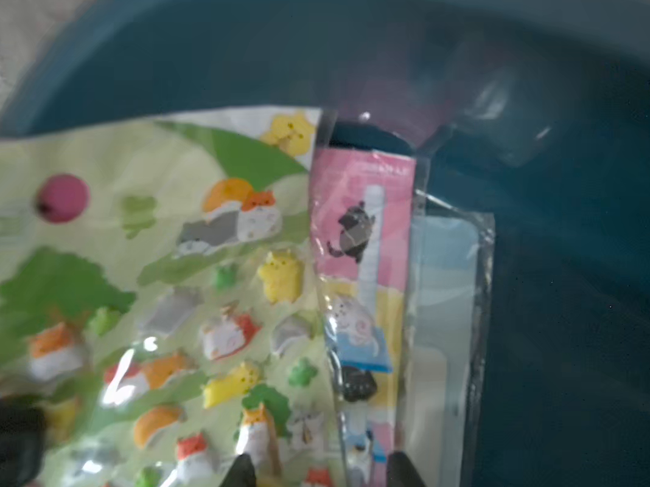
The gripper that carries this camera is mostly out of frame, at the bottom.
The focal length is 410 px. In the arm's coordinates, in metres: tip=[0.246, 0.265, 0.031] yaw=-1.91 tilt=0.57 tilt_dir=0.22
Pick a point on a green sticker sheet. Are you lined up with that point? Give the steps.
Green sticker sheet: at (81, 272)
Where the gripper would land: (326, 478)
Gap right in the picture ≈ -0.035 m
Gap up in the picture ≈ 0.045 m
Picture right, in the arm's axes = (cos(yaw), sin(yaw)) = (cos(-1.91), sin(-1.91)) = (-0.333, -0.943)
Picture up, in the arm's axes = (-sin(yaw), cos(yaw)) = (0.943, -0.333)
Move = gap right × picture right + gap up × picture up = -0.035 × (-0.333, -0.943) + 0.045 × (0.943, -0.333) = (0.054, 0.018) m
New position = tip + move = (0.246, 0.265) + (0.054, 0.018) = (0.300, 0.283) m
Distance to move = √(0.054² + 0.018²) = 0.057 m
Lined up (within 0.02 m)? 0.057 ≥ 0.02, so no
